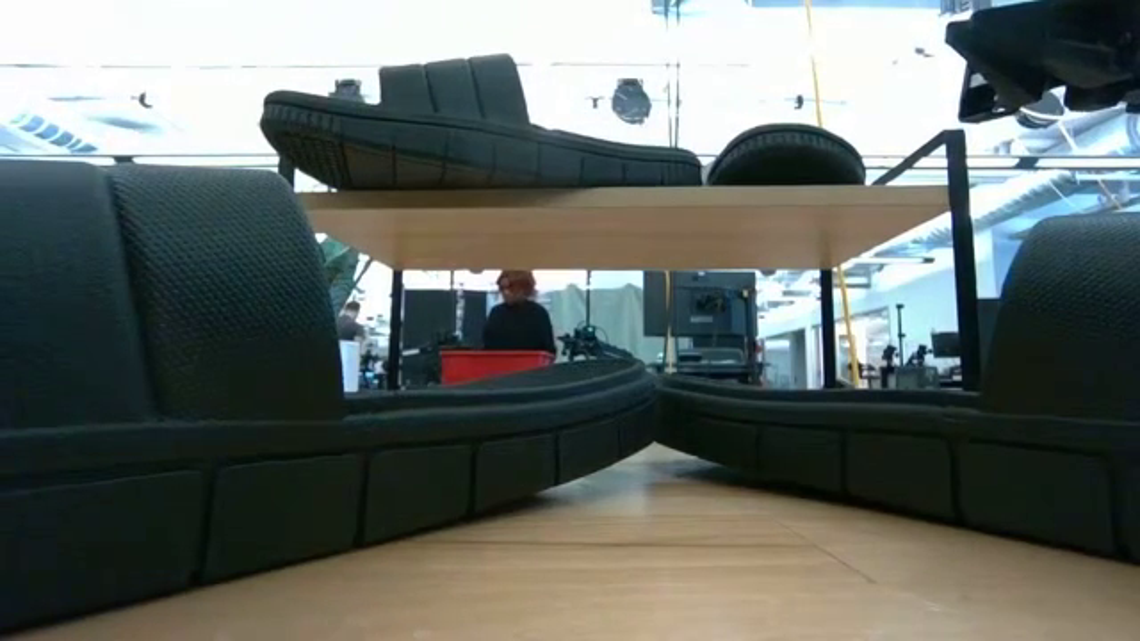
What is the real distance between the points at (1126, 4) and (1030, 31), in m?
0.042
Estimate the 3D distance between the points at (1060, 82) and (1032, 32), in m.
0.070
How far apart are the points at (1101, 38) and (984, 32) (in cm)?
5.9
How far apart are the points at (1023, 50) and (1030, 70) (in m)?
0.042
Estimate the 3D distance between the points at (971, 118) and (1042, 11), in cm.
10.8
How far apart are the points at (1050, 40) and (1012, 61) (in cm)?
3.3
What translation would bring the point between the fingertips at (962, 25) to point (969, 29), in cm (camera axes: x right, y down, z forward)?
-0.1, 0.5, -0.7
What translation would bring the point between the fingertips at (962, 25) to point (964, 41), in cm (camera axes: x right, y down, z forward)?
0.7, 0.5, 0.8
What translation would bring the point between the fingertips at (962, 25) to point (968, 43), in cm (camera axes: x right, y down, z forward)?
0.9, 0.6, 0.9
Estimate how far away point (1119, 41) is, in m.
0.296
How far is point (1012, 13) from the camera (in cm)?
30.6
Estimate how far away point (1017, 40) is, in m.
0.307
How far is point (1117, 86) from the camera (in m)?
0.326
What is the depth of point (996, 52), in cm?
33.3
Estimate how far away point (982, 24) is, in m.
0.309
